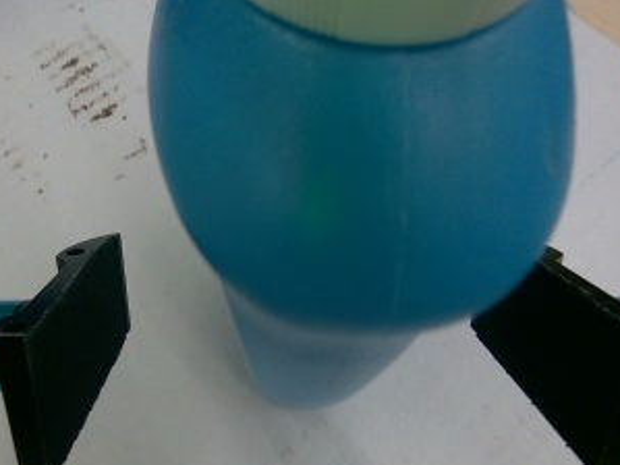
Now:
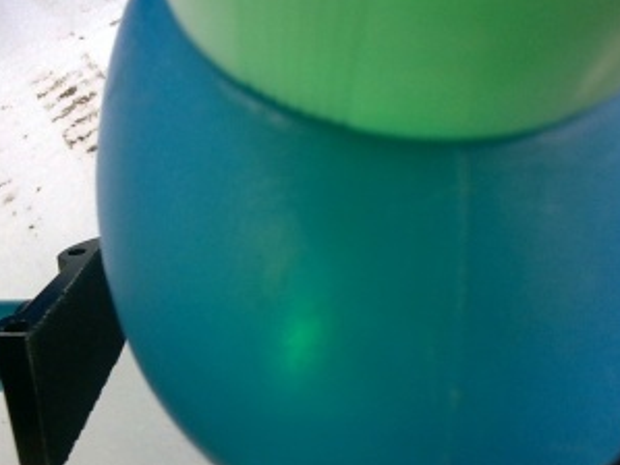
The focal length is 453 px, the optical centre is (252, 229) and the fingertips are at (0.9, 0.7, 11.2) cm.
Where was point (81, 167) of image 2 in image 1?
[86, 135]
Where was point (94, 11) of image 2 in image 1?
out of view
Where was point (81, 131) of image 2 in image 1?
[85, 101]
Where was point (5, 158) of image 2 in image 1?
[12, 126]
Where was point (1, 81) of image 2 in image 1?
[4, 52]
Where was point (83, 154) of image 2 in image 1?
[88, 122]
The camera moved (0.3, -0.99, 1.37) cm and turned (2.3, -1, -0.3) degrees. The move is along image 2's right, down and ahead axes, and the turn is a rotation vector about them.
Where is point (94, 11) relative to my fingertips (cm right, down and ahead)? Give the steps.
Same point in image 1: out of view, so can't triangulate
Depth by eye ≈ 29.2 cm
Right of the camera ≈ -10.3 cm
Down from the camera ≈ -14.2 cm
Offset = (right, down, depth) - fingertips = (-10.3, -14.2, 29.2) - (0.9, 0.7, 11.2) = (-11.2, -14.9, 18.0) cm
Would closing now pinch that exact spot? no
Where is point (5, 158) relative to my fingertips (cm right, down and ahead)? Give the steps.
Same point in image 1: (12, 126)
Lens distortion: small
Without the rotation = (12, 126) rotated by (-2.3, 1, 0.3) degrees = (24, 145)
Disparity in x = 24 - 5 = 19 px
Pixels from centre = 24 - 252 = -228 px
Depth = (focal length * move right - pixels from centre * move ahead) / disparity = (453 * 0.3 - (-228) * 1.37) / 19 = (135.9 - (-312.36)) / 19 = 448.26 / 19 = 23.6 cm
Right of the camera = (x - centre x) * depth / focal length = (5 - 252) * 23.6 / 453 = -12.9 cm
Down from the camera = (y - centre y) * depth / focal length = (158 - 229) * 23.6 / 453 = -3.7 cm
Offset = (right, down, depth) - fingertips = (-12.9, -3.7, 23.6) - (0.9, 0.7, 11.2) = (-13.8, -4.4, 12.4) cm
Would closing now pinch that exact spot? no
